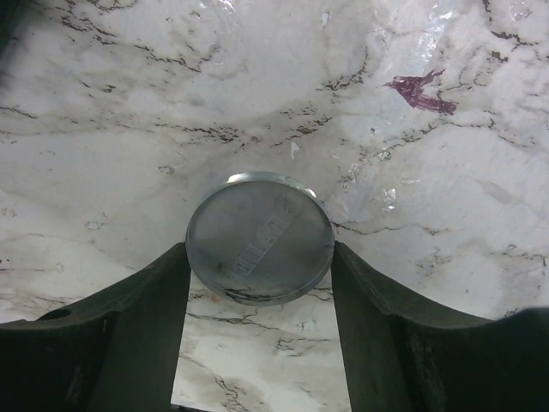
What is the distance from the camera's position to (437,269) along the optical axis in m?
0.160

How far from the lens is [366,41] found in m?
0.115

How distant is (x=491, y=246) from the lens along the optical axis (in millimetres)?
154

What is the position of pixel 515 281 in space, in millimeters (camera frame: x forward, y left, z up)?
(164, -118, -36)

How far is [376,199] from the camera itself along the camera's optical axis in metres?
0.143

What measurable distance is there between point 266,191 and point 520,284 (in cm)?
13.6

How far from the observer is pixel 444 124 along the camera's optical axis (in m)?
0.129

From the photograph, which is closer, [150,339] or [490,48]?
[150,339]

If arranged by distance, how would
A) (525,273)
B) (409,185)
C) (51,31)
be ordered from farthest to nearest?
1. (525,273)
2. (409,185)
3. (51,31)

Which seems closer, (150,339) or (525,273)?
(150,339)

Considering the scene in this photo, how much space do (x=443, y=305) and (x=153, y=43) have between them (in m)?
0.119

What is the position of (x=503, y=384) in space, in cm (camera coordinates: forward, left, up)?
(4.3, -2.9, -2.3)

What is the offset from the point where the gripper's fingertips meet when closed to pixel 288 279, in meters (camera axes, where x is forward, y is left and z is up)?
(0.005, -0.011, -0.013)

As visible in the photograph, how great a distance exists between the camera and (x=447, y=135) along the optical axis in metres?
0.131

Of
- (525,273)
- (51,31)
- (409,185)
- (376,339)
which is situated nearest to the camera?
(376,339)

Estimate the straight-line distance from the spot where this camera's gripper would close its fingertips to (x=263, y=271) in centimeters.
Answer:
1.0

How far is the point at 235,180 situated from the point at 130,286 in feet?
0.191

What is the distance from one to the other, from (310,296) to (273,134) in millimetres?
83

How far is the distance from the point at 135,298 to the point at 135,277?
0.016m

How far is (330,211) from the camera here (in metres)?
0.144

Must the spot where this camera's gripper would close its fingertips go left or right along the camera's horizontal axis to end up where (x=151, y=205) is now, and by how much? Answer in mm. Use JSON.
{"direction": "left", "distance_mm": 48}

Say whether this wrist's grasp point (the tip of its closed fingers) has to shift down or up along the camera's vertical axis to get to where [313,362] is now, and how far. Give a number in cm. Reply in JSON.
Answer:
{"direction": "down", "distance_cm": 6.7}

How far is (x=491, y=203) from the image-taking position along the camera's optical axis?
0.474 feet

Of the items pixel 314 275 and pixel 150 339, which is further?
pixel 314 275

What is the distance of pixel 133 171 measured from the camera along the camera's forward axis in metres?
0.135

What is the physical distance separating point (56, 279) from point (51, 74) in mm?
95

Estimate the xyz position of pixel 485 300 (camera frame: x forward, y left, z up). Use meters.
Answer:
(0.169, -0.106, -0.047)
